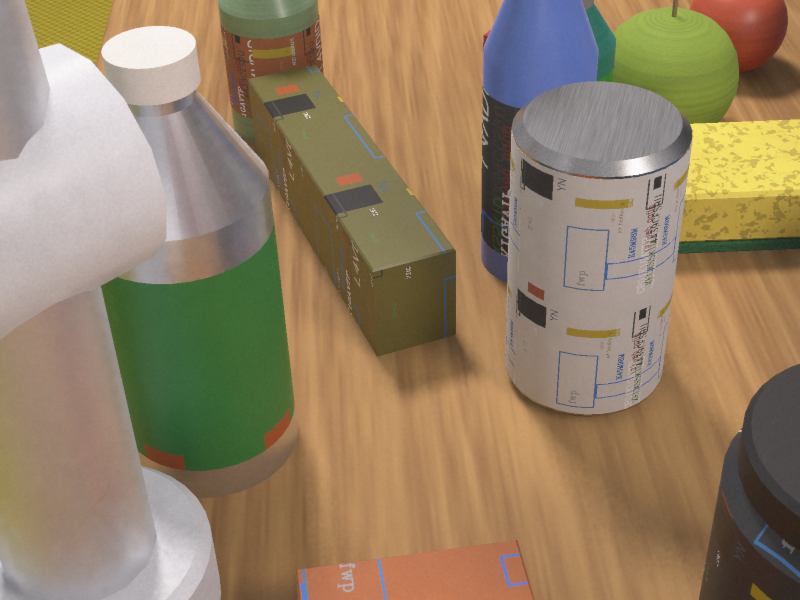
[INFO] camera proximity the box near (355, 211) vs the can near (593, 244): can
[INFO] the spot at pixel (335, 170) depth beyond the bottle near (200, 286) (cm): 15.5
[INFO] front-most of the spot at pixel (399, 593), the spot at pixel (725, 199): spot at pixel (399, 593)
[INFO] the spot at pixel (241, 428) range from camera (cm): 46.7
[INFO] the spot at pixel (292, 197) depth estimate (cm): 62.3
